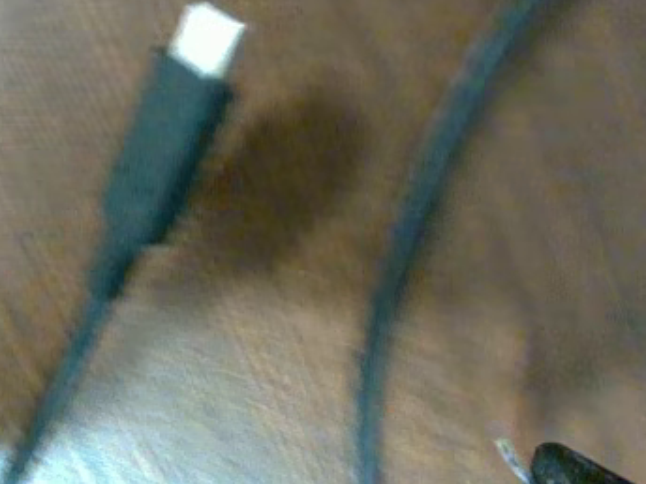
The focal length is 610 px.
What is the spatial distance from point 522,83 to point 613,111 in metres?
0.015

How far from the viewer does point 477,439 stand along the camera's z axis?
0.359 feet

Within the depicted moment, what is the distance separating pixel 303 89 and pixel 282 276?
0.029 m

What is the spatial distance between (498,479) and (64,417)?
0.249 feet

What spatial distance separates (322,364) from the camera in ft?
0.335

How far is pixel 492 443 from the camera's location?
11.0 cm

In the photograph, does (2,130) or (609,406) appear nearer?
(2,130)

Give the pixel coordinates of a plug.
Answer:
(179, 107)

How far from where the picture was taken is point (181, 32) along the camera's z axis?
0.088 metres

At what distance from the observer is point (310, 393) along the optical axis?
0.337 ft

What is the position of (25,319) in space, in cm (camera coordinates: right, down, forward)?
(-4.8, 1.3, 9.3)

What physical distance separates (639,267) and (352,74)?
57 mm

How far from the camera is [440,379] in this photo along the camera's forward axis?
106mm

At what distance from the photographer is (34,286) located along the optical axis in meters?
0.092

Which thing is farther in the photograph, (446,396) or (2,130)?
(446,396)

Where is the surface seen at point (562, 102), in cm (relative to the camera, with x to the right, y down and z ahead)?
(3.6, -2.2, 10.0)

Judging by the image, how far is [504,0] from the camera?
0.313 feet
